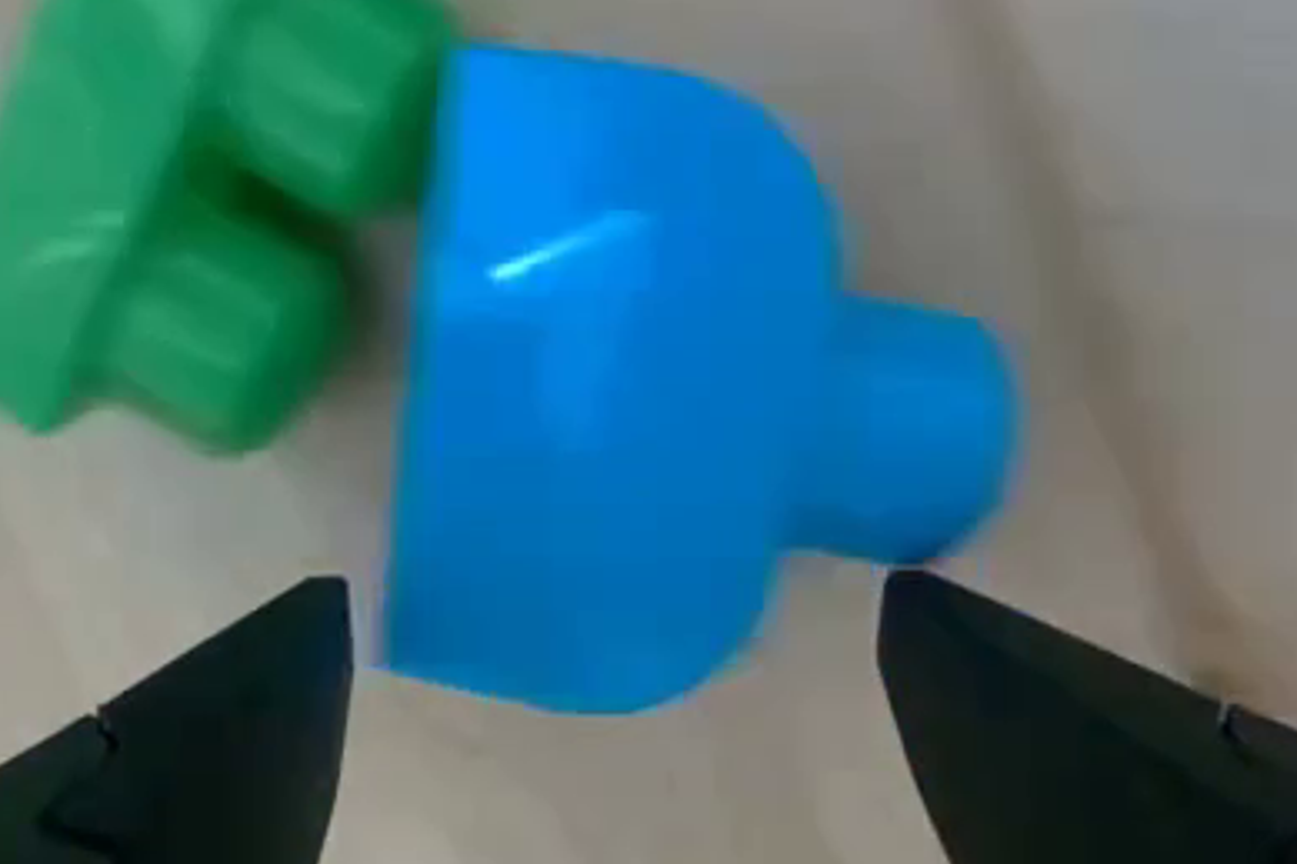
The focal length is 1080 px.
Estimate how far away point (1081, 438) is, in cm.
12.3
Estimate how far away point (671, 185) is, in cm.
9.8
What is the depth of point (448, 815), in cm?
15.2
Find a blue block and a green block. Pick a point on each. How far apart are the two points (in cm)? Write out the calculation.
Blue block: at (615, 432), depth ≈ 10.2 cm
Green block: at (165, 241), depth ≈ 11.5 cm
Offset in the image plane ≈ 5.1 cm
Depth offset = 11.5 - 10.2 = 1.3 cm
Total distance = sqrt(offset in the image plane^2 + depth offset^2) = sqrt(5.1^2 + 1.3^2) = 5.3 cm
